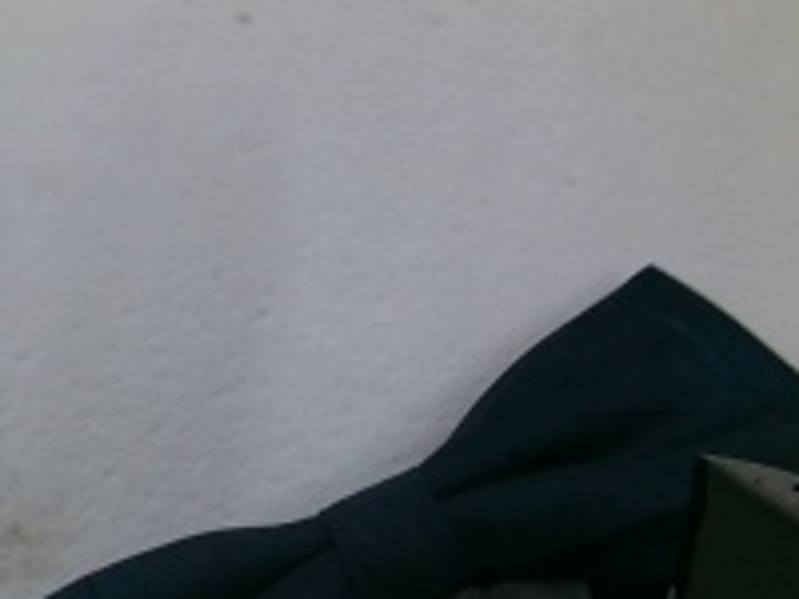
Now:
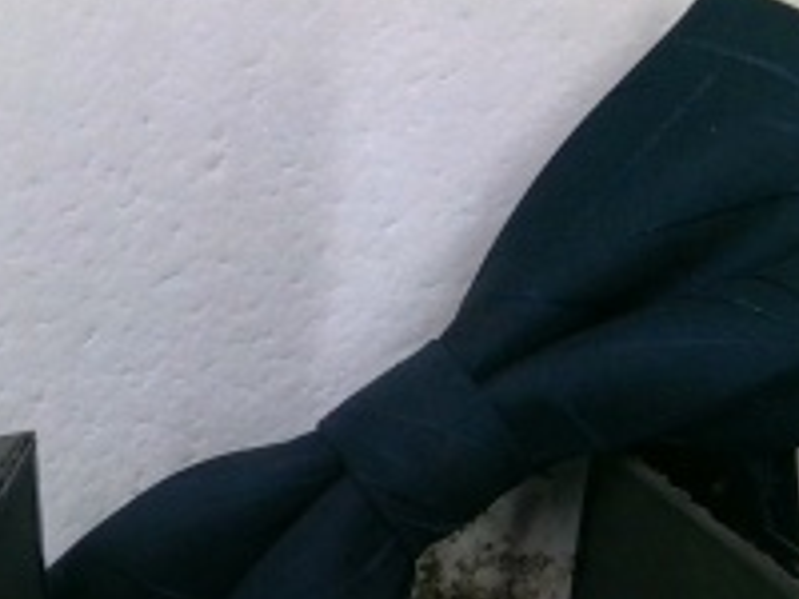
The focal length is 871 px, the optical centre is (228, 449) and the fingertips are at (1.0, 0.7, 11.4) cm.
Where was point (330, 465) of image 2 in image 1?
[321, 540]
